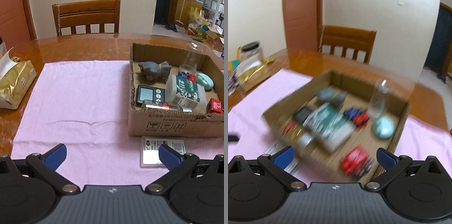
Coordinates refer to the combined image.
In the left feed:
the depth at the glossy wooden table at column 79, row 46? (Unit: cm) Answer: Close to 49 centimetres.
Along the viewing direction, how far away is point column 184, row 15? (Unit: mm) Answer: Looks like 2771 millimetres.
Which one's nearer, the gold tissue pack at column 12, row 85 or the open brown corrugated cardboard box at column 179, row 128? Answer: That would be the open brown corrugated cardboard box.
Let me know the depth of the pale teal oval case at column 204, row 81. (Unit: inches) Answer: Close to 13 inches.
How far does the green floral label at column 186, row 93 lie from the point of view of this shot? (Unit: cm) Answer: 25 centimetres or so.
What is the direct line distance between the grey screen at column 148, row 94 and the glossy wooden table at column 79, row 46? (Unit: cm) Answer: About 35 centimetres, straight-line.
